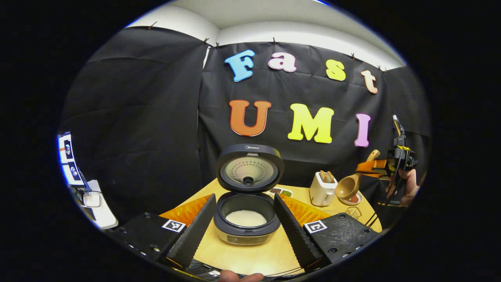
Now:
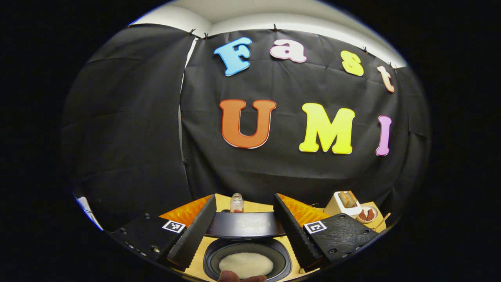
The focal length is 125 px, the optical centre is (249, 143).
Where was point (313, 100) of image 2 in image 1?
[299, 101]
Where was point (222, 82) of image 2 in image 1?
[231, 86]
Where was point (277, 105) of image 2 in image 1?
[272, 104]
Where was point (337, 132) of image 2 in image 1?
[318, 126]
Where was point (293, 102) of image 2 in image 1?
[284, 102]
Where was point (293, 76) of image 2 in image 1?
[284, 83]
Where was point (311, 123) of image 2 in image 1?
[297, 118]
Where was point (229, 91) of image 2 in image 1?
[236, 93]
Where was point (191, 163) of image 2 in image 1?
[204, 148]
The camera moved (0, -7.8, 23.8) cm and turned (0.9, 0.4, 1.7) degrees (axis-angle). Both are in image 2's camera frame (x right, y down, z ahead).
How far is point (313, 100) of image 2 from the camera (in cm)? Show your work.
Match in image 1: (299, 101)
Lens distortion: too large to triangulate
Depth by eye ≈ 59.0 cm
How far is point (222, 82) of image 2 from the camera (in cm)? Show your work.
Match in image 1: (231, 86)
Lens distortion: too large to triangulate
Depth by eye ≈ 65.8 cm
